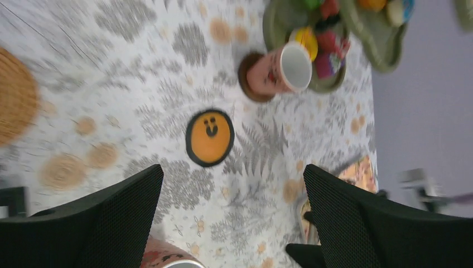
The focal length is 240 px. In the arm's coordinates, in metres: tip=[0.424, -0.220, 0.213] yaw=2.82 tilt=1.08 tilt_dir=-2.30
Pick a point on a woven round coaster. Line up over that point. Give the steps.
Woven round coaster: pixel (18, 86)
Spot straight below the gripper: (144, 159)
Gap right in the image ≈ -0.123 m
Gap up in the image ≈ 0.072 m
Image right, in the arm's axes = (cos(yaw), sin(yaw)) = (cos(2.82), sin(2.82)) = (-0.949, 0.316)
Image up, in the arm's axes = (-sin(yaw), cos(yaw)) = (-0.316, -0.949)
Move = gap right · image right + gap up · image up = -0.123 · (-0.949, 0.316) + 0.072 · (-0.316, -0.949) = (0.094, -0.107) m
Goal = tip + move = (0.424, -0.220) + (0.094, -0.107) = (0.518, -0.327) m
Distance to move = √(0.094² + (-0.107)²) = 0.142 m
Lined up to begin with (within 0.02 m)? 0.142 ≥ 0.02, so no
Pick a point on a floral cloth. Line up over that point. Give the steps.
Floral cloth: pixel (132, 61)
Spot straight below the gripper: (144, 159)
Gap right in the image ≈ -0.019 m
Gap up in the image ≈ 0.122 m
Image right, in the arm's axes = (cos(yaw), sin(yaw)) = (cos(2.82), sin(2.82)) = (-0.949, 0.316)
Image up, in the arm's axes = (-sin(yaw), cos(yaw)) = (-0.316, -0.949)
Move = gap right · image right + gap up · image up = -0.019 · (-0.949, 0.316) + 0.122 · (-0.316, -0.949) = (-0.021, -0.122) m
Goal = tip + move = (0.424, -0.220) + (-0.021, -0.122) = (0.403, -0.342) m
Distance to move = √((-0.021)² + (-0.122)²) = 0.124 m
Lined up to begin with (within 0.02 m)? 0.124 ≥ 0.02, so no
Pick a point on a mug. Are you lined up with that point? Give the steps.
Mug: pixel (280, 75)
Spot straight below the gripper: (144, 159)
Gap right in the image ≈ 0.150 m
Gap up in the image ≈ 0.114 m
Image right, in the arm's axes = (cos(yaw), sin(yaw)) = (cos(2.82), sin(2.82)) = (-0.949, 0.316)
Image up, in the arm's axes = (-sin(yaw), cos(yaw)) = (-0.316, -0.949)
Move = gap right · image right + gap up · image up = 0.150 · (-0.949, 0.316) + 0.114 · (-0.316, -0.949) = (-0.178, -0.061) m
Goal = tip + move = (0.424, -0.220) + (-0.178, -0.061) = (0.246, -0.281) m
Distance to move = √((-0.178)² + (-0.061)²) = 0.188 m
Lined up (within 0.02 m)? 0.188 ≥ 0.02, so no
